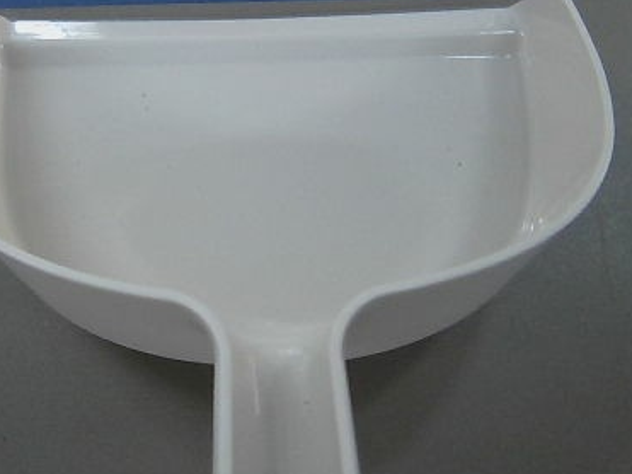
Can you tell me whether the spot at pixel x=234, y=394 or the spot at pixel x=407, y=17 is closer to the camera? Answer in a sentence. The spot at pixel x=234, y=394 is nearer the lens.
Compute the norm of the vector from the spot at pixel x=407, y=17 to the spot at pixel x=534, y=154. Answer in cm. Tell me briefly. Roughly 7.1 cm in a straight line.
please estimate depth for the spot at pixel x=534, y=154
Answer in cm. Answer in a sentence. It's roughly 27.9 cm from the lens.
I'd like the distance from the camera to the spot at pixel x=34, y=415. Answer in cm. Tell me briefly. Looks like 26.5 cm.
